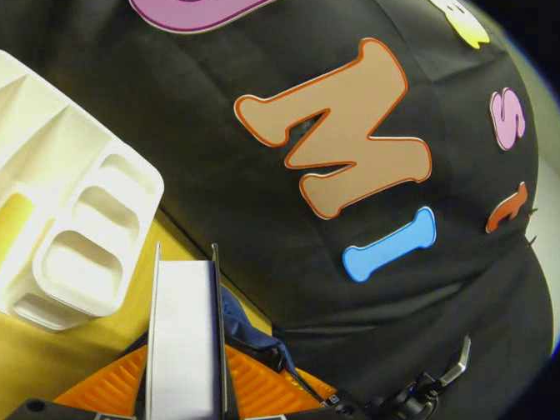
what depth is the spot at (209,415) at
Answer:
7.4 cm.
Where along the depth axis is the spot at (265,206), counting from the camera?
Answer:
52.7 cm.
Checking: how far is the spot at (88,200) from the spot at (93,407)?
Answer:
24.1 cm.
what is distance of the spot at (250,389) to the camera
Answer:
8.6 cm.
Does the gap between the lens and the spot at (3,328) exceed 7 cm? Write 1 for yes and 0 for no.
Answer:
1
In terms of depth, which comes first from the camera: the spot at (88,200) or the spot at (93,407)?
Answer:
The spot at (93,407).
